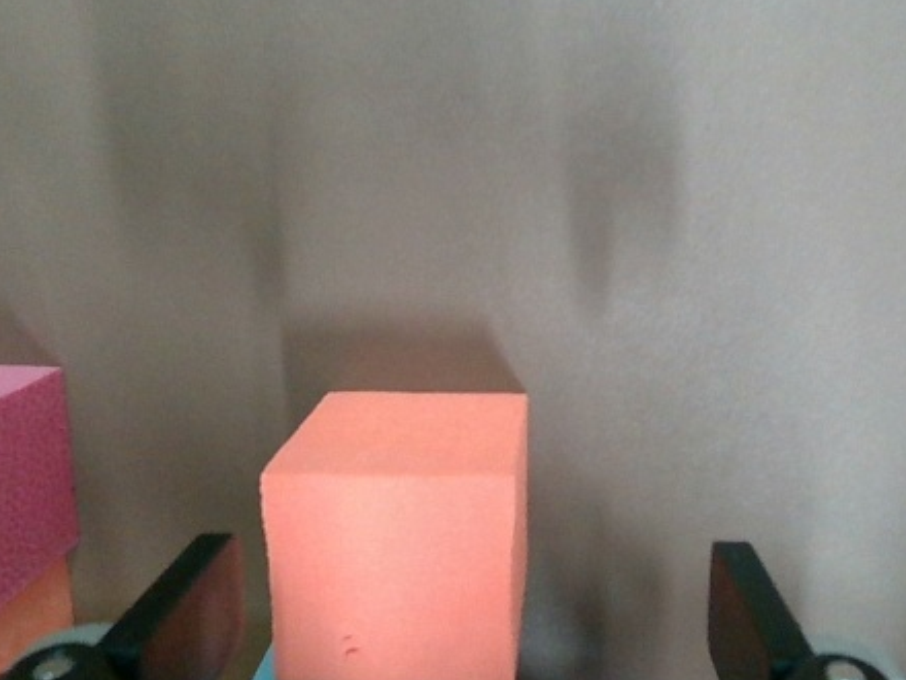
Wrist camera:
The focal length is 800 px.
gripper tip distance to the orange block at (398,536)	0.030m.
